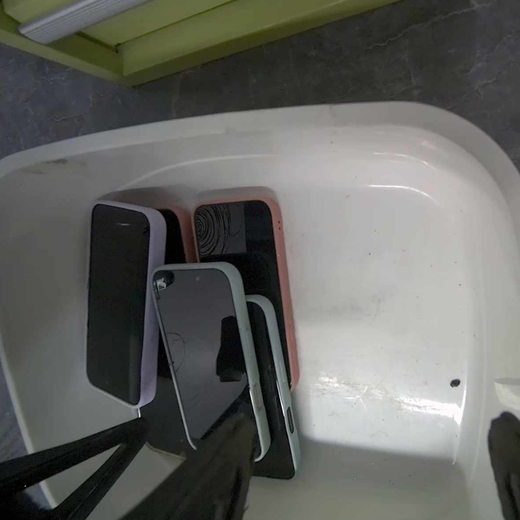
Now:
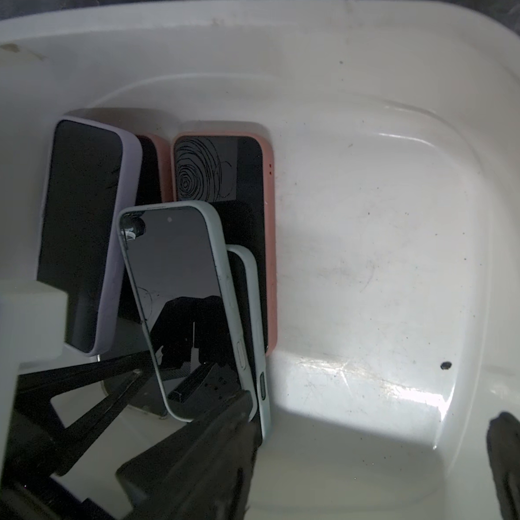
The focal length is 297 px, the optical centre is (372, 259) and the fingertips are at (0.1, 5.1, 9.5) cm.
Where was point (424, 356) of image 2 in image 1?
[434, 376]
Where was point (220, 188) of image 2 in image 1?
[235, 244]
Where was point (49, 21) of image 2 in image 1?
[94, 140]
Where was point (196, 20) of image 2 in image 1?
[212, 130]
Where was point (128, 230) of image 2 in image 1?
[159, 281]
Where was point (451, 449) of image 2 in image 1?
[469, 461]
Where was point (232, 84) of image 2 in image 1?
[241, 162]
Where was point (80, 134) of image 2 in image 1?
[112, 214]
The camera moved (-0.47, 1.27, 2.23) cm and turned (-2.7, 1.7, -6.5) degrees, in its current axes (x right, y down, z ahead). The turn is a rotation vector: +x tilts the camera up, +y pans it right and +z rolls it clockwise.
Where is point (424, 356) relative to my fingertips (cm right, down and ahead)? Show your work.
Match in image 1: (434, 376)
Lens distortion: small, but non-square pixels can throw off triangulation
Depth ≈ 19.8 cm
Right of the camera ≈ 3.5 cm
Down from the camera ≈ 6.0 cm
From the fingertips = (right, down, depth) - fingertips = (3.5, 6.0, 19.8) - (0.1, 5.1, 9.5) = (3.4, 0.9, 10.3) cm
Between the fingers? no
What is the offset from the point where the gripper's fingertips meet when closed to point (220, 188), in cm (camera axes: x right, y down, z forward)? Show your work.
Match in image 1: (235, 244)
Lens distortion: small, but non-square pixels can throw off triangulation
Depth ≈ 20.1 cm
Right of the camera ≈ -10.3 cm
Down from the camera ≈ -4.5 cm
From the fingertips = (right, down, depth) - fingertips = (-10.3, -4.5, 20.1) - (0.1, 5.1, 9.5) = (-10.4, -9.6, 10.6) cm
Between the fingers? no
